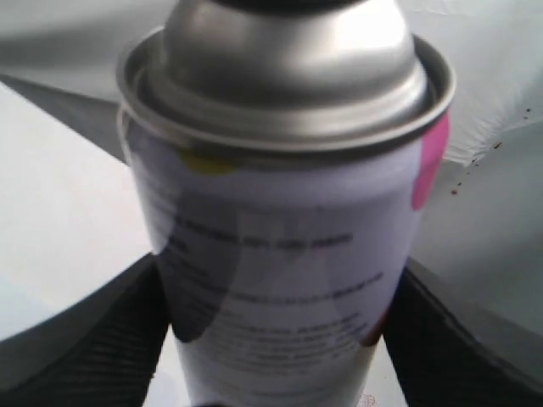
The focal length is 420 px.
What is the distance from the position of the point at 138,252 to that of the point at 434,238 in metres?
0.628

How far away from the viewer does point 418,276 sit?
0.327ft

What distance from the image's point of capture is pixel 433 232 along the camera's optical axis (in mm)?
887

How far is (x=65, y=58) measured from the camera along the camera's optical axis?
3.004 ft

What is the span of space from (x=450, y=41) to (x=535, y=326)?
0.646 meters

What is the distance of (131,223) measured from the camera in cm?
56.6

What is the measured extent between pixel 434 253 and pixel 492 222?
12.9cm

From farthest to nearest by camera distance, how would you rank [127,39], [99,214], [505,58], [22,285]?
[127,39] > [505,58] > [99,214] > [22,285]

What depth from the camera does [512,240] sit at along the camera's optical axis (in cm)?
85.4

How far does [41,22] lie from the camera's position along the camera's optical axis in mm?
895

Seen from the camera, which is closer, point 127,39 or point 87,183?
point 87,183

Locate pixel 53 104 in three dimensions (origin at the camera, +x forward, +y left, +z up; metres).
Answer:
(0.966, 0.497, 0.189)

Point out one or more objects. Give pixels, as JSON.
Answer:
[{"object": "spray can", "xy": [289, 255]}, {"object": "nozzle", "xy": [284, 4]}]

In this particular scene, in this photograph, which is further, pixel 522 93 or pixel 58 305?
pixel 522 93

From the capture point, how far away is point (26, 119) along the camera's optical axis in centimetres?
62.5

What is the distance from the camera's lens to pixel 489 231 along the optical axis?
860 millimetres

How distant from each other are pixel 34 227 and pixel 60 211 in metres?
0.042

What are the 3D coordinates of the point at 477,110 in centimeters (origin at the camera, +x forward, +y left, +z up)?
(72.7, -35.6, 13.2)
